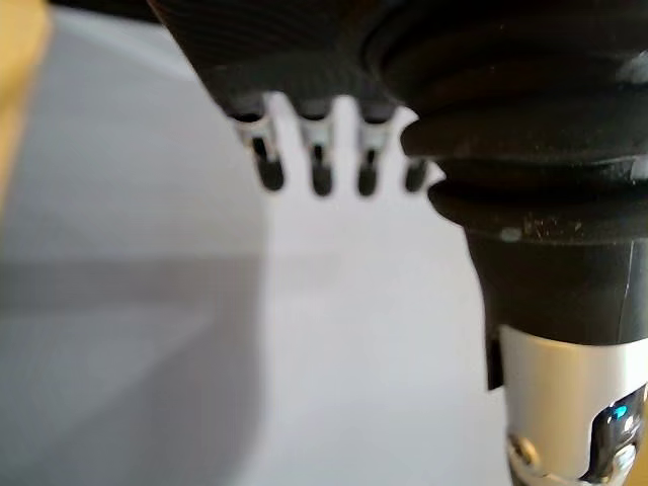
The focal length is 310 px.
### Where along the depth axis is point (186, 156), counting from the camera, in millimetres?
601 millimetres

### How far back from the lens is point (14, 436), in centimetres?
41.5 centimetres

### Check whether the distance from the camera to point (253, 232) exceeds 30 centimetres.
yes

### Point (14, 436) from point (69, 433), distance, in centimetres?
6.4 centimetres

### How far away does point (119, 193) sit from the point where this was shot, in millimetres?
550 millimetres

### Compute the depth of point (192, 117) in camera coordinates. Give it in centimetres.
62.5 centimetres

